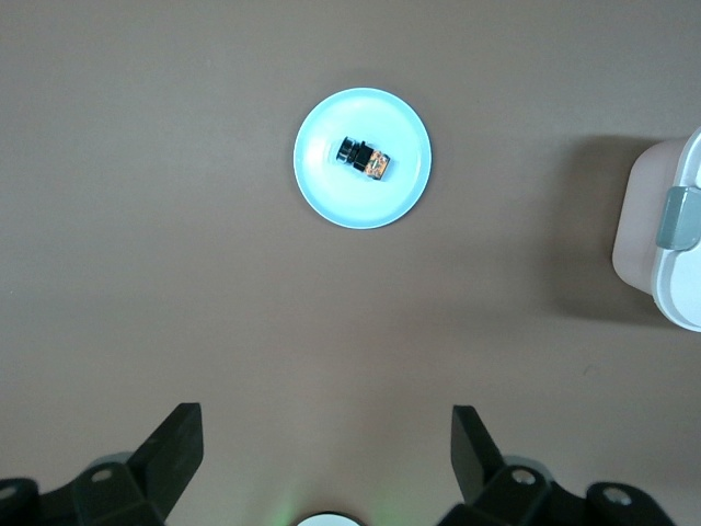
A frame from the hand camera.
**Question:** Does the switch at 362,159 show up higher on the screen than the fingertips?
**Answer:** Yes.

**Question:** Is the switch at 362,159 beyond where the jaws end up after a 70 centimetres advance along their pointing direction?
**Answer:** No.

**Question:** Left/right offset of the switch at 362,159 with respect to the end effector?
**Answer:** Right 0.020 metres.

